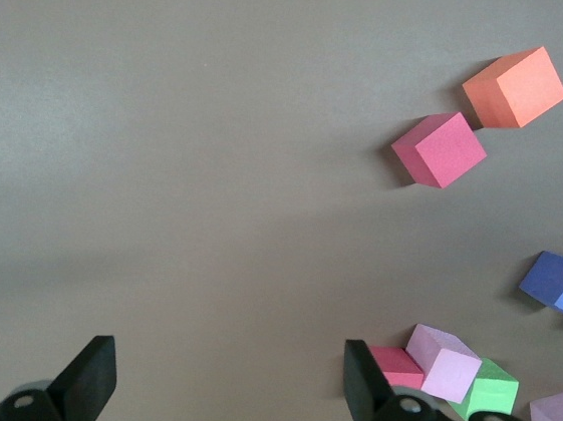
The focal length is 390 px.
To line up with the pale pink cube near column 449, row 365, the gripper should sidestep right.
The answer for where the pale pink cube near column 449, row 365 is vertically in the image relative to the orange cube near column 518, row 87 is down.
As viewed by the camera, the hot-pink cube near column 440, row 147 sits, relative to the gripper fingers, on the right.
To line up with the orange cube near column 518, row 87, the gripper should sidestep right.
The way the hot-pink cube near column 440, row 147 must go, vertically in the frame, to land at the pale pink cube near column 449, row 365 is down.
